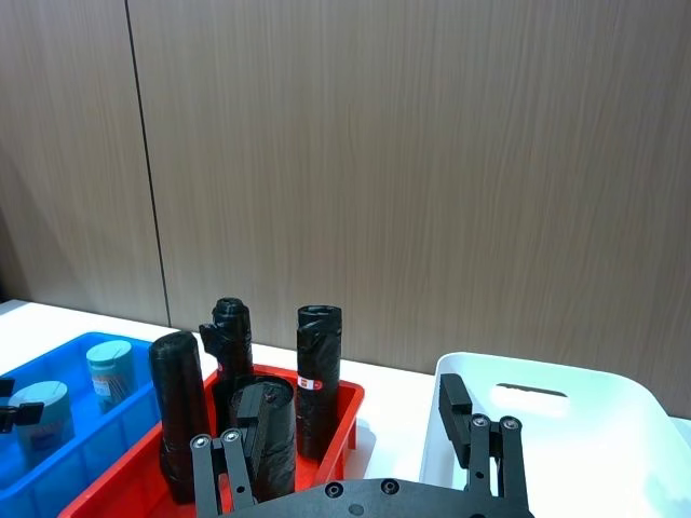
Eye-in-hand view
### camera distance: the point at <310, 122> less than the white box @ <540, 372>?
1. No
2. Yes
1. No

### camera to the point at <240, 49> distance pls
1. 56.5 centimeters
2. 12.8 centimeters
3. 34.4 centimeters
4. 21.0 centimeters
1. 56.5 centimeters

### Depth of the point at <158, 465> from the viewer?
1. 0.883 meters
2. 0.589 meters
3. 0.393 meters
3. 0.393 meters

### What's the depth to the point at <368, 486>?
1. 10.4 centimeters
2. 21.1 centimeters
1. 10.4 centimeters

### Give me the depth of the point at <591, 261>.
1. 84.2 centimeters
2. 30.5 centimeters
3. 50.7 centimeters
3. 50.7 centimeters

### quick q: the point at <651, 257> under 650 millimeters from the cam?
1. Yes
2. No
1. Yes

